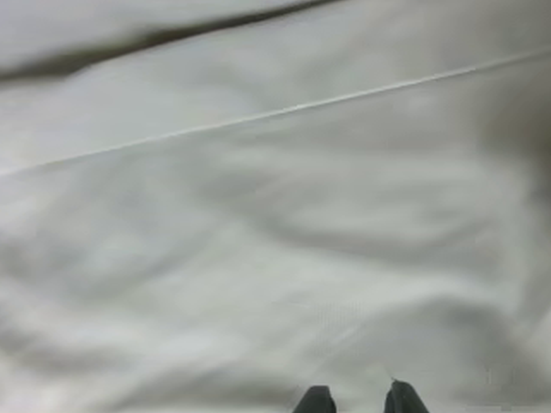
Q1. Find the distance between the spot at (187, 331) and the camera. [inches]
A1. 8.8

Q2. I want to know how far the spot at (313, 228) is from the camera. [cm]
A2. 18.4

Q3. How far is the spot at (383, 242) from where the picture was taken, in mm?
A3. 170

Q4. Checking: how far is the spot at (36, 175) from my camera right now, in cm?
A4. 26.4

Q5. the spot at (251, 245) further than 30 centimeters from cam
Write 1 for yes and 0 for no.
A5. 0

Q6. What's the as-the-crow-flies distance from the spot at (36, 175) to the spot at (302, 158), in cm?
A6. 13.9

